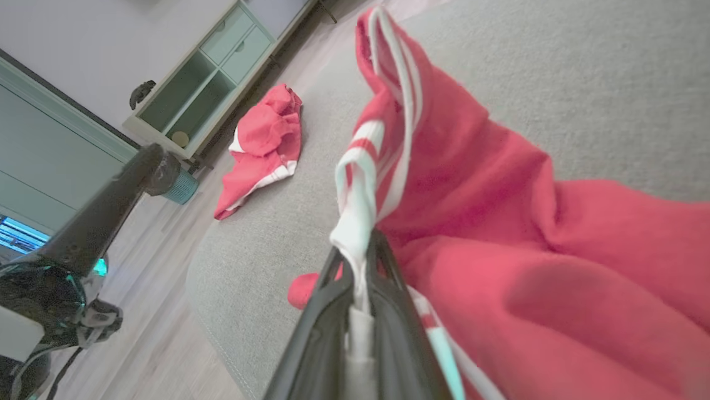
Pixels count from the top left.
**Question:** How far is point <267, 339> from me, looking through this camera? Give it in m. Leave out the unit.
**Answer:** 0.240

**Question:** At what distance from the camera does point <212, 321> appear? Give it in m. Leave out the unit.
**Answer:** 0.323

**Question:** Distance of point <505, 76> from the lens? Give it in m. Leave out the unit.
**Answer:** 0.210

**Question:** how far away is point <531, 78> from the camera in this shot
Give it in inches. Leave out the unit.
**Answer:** 7.6

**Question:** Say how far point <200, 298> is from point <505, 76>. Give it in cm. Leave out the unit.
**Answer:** 38.7

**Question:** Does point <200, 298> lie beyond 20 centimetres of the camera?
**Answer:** Yes.

